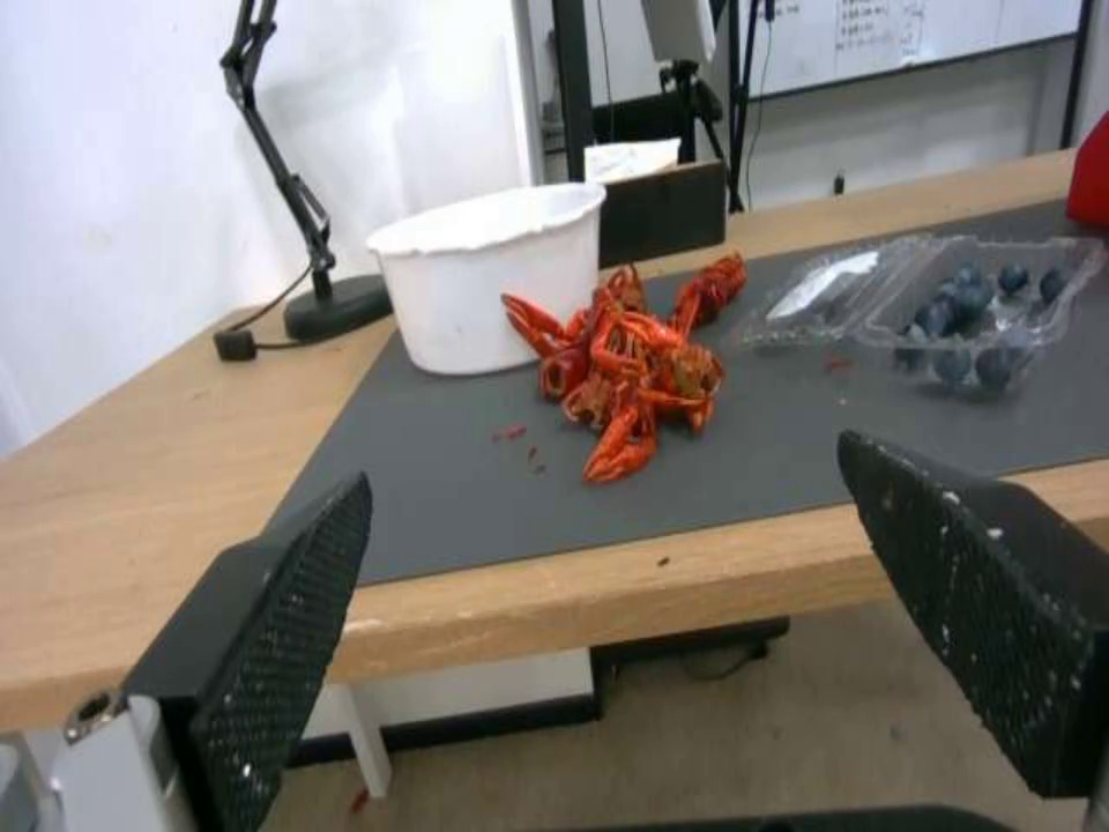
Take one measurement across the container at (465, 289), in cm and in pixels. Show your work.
Real size ≈ 17.9 cm
Edge pixels: (395, 309), (597, 254)
Size in the image = √((597 − 395)² + (309 − 254)²) = 209 px
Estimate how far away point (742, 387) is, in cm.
39.1
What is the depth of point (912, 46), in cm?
252.8
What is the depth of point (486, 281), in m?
0.448
